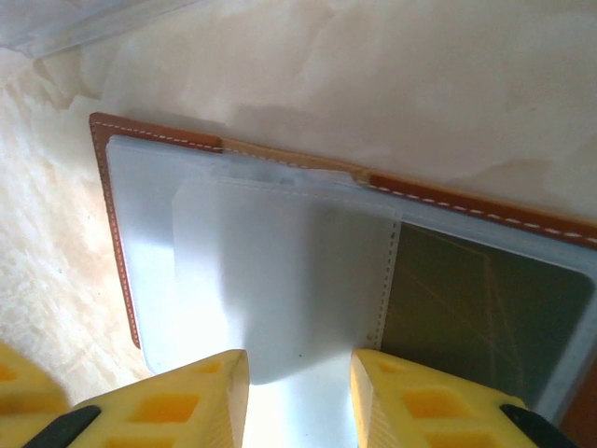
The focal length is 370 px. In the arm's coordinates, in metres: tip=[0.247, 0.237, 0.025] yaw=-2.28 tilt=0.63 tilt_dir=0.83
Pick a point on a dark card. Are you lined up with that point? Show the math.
Dark card: at (485, 299)
Spot straight below the gripper: (324, 342)
Error right in the image ≈ 0.036 m
Error up in the image ≈ 0.028 m
Image right, in the arm's axes = (cos(yaw), sin(yaw)) = (cos(-2.28), sin(-2.28)) = (-0.651, -0.759)
Image up, in the arm's axes = (-sin(yaw), cos(yaw)) = (0.759, -0.651)
Move = error right * image right + error up * image up = 0.036 * (-0.651, -0.759) + 0.028 * (0.759, -0.651) = (-0.002, -0.046) m
Goal = tip + move = (0.247, 0.237) + (-0.002, -0.046) = (0.245, 0.191) m
Length of the move = sqrt((-0.002)^2 + (-0.046)^2) = 0.046 m
Lined up (within 0.02 m)? 0.046 >= 0.02, so no
